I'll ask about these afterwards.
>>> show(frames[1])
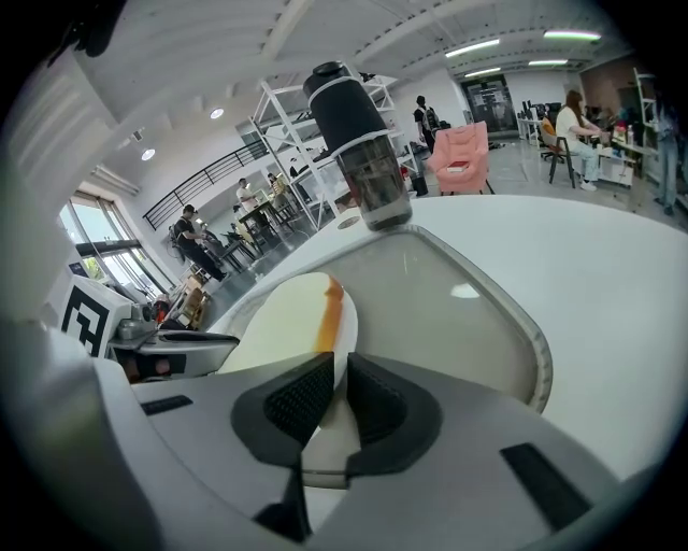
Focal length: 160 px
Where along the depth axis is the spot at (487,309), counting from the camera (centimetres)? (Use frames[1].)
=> Roughly 9.3 cm
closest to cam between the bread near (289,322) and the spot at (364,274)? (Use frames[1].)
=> The bread near (289,322)
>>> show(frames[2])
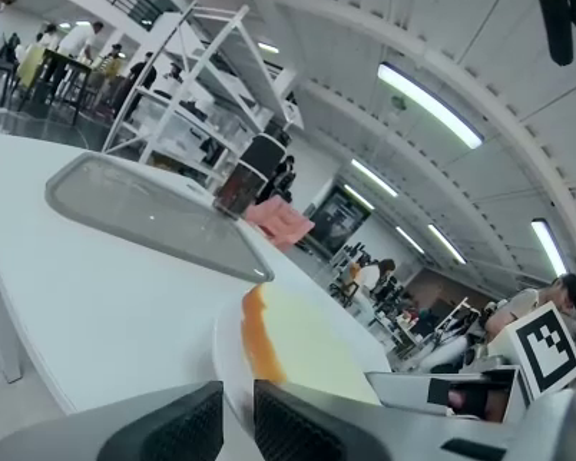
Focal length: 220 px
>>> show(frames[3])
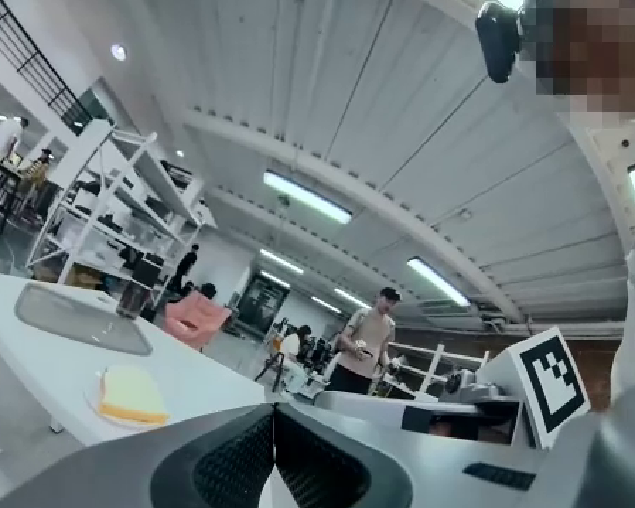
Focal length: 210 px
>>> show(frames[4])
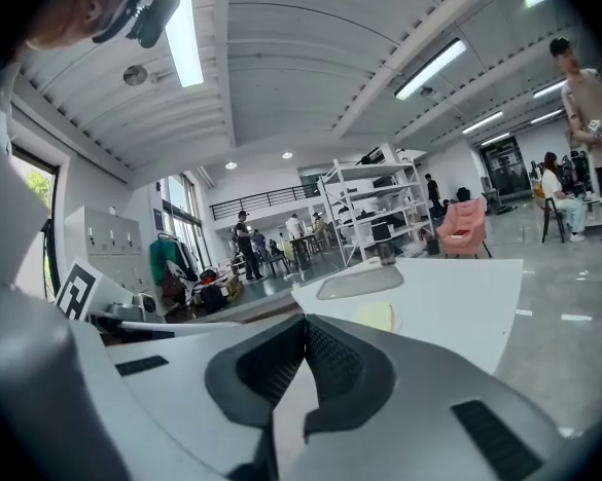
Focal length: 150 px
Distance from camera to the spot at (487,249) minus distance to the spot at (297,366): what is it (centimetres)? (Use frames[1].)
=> Roughly 5.3 cm
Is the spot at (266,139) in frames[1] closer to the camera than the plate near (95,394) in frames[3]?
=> Nope
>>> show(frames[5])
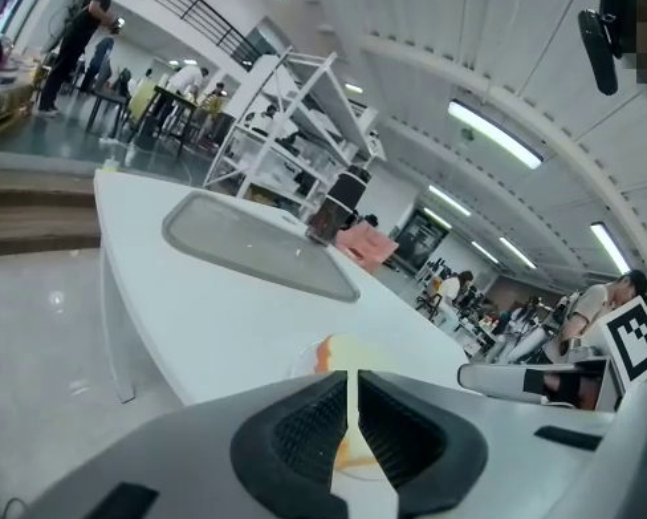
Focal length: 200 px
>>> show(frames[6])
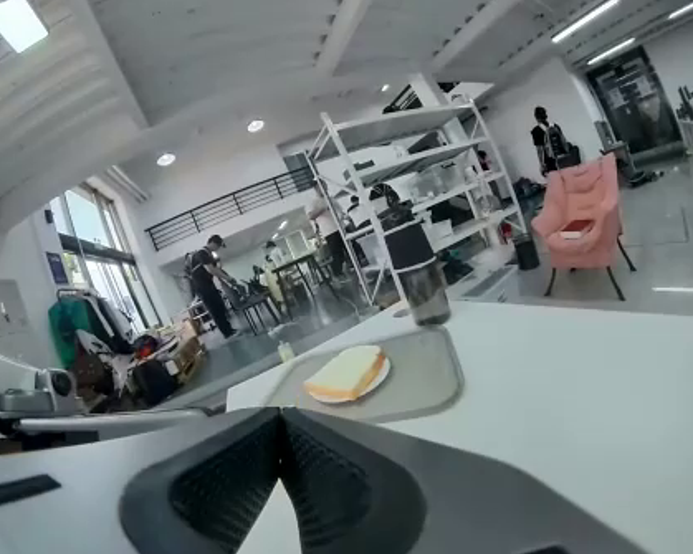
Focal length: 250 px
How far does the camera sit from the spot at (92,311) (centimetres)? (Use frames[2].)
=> Roughly 10.3 cm
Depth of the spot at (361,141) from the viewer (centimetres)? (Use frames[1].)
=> Roughly 17.0 cm
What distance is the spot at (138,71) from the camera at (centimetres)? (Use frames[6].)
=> Roughly 118.8 cm
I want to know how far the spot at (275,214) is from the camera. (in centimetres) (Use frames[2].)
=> Roughly 272.8 cm
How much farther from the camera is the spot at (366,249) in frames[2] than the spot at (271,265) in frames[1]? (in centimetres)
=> 286.9 cm
